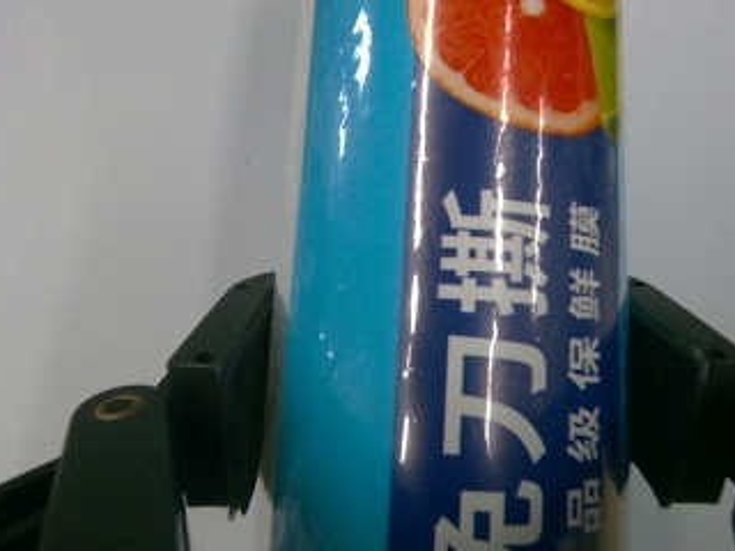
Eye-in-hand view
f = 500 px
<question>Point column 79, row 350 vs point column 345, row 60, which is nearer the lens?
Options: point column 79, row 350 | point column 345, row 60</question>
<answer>point column 345, row 60</answer>
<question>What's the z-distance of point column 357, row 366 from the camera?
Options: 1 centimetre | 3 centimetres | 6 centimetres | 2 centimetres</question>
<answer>6 centimetres</answer>
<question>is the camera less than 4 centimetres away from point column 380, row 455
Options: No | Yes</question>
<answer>No</answer>
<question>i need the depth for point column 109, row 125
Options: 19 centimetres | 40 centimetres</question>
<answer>19 centimetres</answer>
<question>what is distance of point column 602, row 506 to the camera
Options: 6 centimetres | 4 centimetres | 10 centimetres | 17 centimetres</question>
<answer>6 centimetres</answer>
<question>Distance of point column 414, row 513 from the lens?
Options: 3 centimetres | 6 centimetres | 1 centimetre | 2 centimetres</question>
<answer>6 centimetres</answer>
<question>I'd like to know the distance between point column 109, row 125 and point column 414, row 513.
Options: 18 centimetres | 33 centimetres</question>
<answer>18 centimetres</answer>
